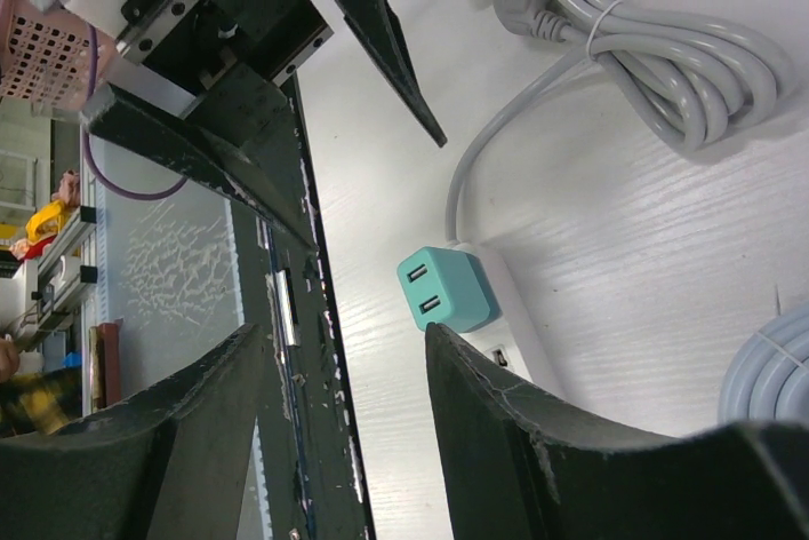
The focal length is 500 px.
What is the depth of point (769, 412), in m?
0.177
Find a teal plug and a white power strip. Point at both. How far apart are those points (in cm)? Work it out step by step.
Teal plug: at (441, 277), depth ≈ 24.3 cm
White power strip: at (505, 340), depth ≈ 26.4 cm
Offset across the image ≈ 5.1 cm
Depth offset = 26.4 − 24.3 = 2.1 cm
Total distance = √(offset across the image² + depth offset²) = √(5.1² + 2.1²) = 5.5 cm
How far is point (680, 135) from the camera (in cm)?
23.7
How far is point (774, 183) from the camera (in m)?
0.216
